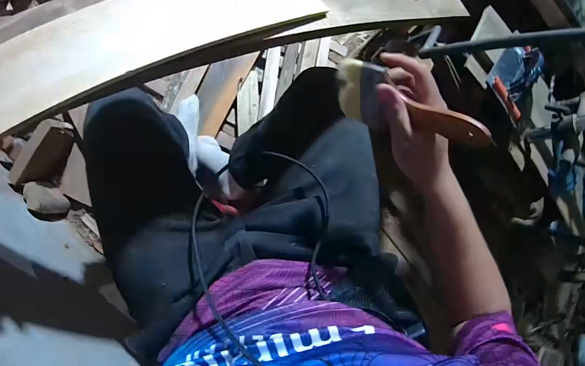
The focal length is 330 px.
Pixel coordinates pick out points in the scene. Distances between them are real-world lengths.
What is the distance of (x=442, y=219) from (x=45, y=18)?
0.532 m

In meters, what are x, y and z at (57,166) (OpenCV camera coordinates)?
(-0.733, -0.035, 0.816)

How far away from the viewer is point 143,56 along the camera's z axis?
0.925 feet

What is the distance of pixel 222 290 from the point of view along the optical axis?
407mm

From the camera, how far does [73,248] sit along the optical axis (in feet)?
2.449

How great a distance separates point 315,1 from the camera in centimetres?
38.5

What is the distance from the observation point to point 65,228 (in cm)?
78.9

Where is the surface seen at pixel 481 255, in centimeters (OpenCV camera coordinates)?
(22.8, 9.2, 33.6)

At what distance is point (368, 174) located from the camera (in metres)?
0.551

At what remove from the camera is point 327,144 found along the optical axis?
51.3 centimetres

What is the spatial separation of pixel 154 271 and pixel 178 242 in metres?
0.053

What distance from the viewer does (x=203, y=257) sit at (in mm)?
424

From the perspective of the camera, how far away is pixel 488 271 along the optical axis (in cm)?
33.4

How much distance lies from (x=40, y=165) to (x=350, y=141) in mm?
825

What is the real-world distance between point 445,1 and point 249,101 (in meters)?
0.669

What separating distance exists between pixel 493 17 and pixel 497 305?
0.530m

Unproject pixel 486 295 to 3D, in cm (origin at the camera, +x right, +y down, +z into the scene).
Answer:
(24.4, 14.6, 33.7)
